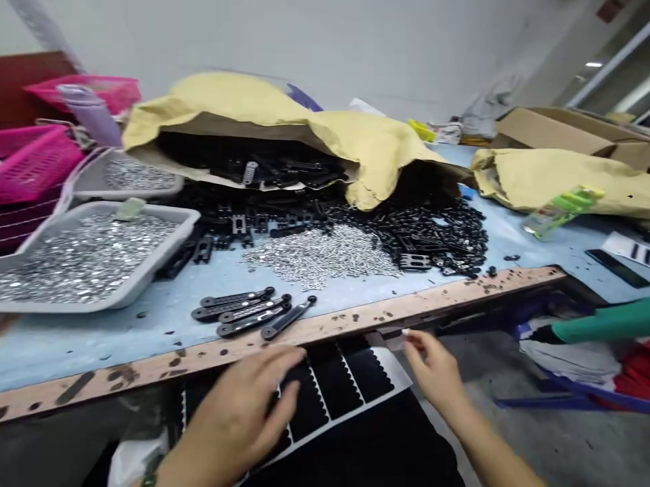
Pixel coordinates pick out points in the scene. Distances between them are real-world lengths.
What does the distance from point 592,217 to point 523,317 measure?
49.5cm

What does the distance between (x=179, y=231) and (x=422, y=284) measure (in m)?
0.461

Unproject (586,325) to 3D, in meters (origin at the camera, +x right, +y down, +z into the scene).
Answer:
(0.302, 0.127, 0.203)

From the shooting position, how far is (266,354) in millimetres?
227

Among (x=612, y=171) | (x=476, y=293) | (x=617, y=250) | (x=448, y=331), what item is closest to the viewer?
(x=476, y=293)

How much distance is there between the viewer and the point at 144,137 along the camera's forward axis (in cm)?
40.1

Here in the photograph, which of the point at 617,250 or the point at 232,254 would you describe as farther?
the point at 617,250

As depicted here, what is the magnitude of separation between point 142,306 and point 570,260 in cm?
93.0

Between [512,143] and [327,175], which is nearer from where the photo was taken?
[327,175]

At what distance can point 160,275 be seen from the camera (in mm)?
384

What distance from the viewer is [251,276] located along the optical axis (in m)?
0.403

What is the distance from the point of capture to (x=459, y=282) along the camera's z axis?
418 mm

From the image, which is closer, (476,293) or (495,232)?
(476,293)

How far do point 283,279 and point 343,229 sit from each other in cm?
20.3

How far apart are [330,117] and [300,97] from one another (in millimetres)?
787

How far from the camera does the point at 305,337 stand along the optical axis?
1.060ft

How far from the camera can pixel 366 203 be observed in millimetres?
518

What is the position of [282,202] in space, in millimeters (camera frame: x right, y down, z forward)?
(-96, -128, 526)

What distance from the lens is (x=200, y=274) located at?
1.308ft

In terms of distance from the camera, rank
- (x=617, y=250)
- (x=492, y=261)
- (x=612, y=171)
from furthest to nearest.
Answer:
(x=612, y=171) → (x=617, y=250) → (x=492, y=261)

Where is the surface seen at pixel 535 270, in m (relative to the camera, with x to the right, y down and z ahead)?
(0.531, 0.090, 0.465)

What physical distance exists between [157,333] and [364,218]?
467 millimetres

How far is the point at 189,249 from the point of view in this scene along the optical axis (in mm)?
423
